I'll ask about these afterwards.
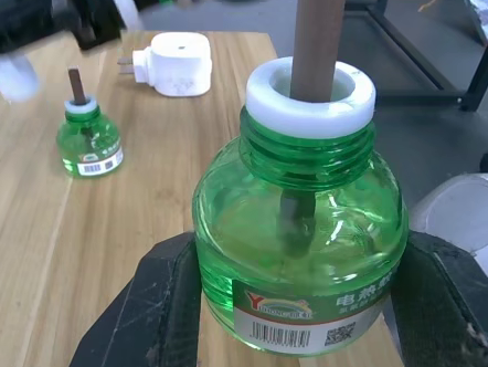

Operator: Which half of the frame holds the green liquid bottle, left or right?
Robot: left
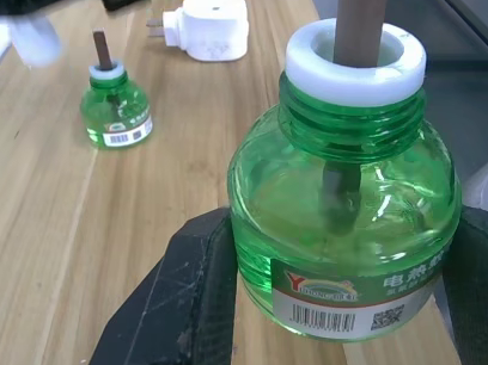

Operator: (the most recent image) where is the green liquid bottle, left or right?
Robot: left
